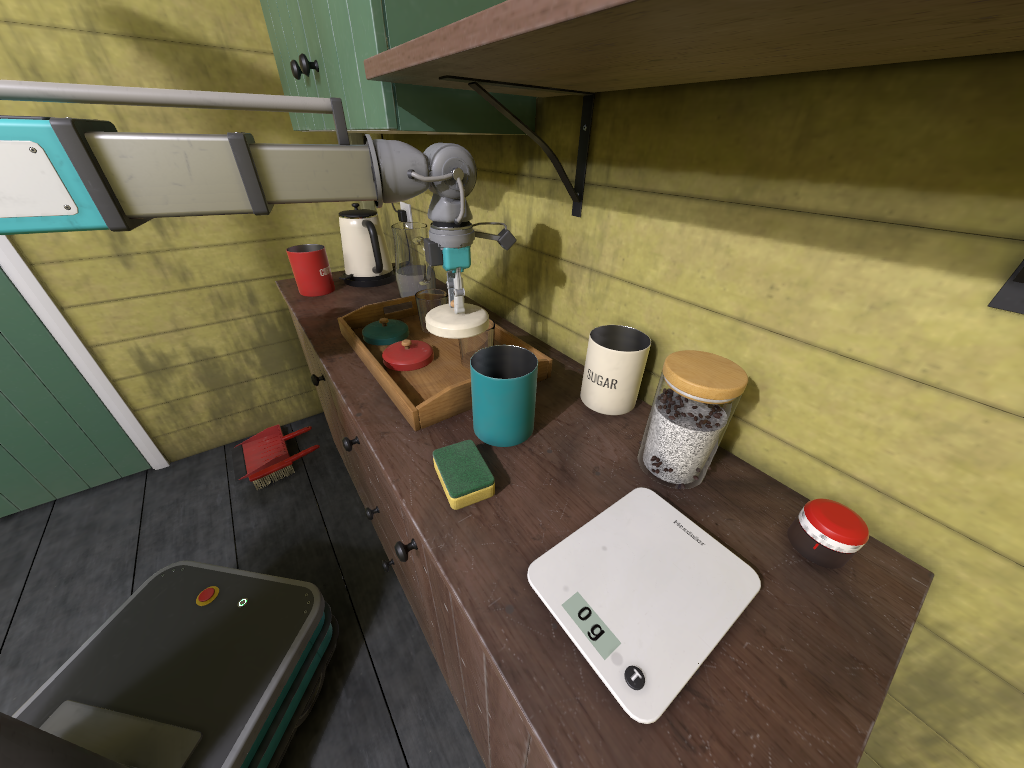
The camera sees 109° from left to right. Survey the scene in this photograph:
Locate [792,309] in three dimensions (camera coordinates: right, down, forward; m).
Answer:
(0.363, -0.096, 0.472)

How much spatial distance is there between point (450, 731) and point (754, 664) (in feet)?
2.991

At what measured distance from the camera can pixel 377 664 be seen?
1.032 m

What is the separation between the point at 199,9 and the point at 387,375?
4.626 feet

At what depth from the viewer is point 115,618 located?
34.37 inches

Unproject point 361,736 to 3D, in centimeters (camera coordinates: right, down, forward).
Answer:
(-37.5, 87.8, 90.8)

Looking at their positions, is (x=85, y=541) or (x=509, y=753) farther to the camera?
(x=85, y=541)

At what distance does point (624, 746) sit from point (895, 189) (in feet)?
1.915

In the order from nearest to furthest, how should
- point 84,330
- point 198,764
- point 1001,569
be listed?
point 1001,569
point 198,764
point 84,330

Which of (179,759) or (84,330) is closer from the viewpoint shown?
(179,759)

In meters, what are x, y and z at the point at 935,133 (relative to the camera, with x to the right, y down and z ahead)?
(0.392, -0.232, 0.338)

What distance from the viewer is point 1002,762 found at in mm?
444

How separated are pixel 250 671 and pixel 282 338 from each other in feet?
4.310

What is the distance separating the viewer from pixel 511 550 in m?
0.450

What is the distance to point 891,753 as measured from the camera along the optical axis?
0.547 m

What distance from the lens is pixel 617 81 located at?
481mm

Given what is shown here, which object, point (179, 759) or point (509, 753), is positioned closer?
point (509, 753)

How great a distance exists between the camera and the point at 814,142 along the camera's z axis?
1.330 feet

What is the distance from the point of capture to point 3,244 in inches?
43.04

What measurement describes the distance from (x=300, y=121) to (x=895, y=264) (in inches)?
51.64

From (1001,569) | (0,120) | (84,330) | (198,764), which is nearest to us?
(0,120)

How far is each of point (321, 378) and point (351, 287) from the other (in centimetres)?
37.2

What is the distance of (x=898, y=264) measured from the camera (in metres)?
0.383
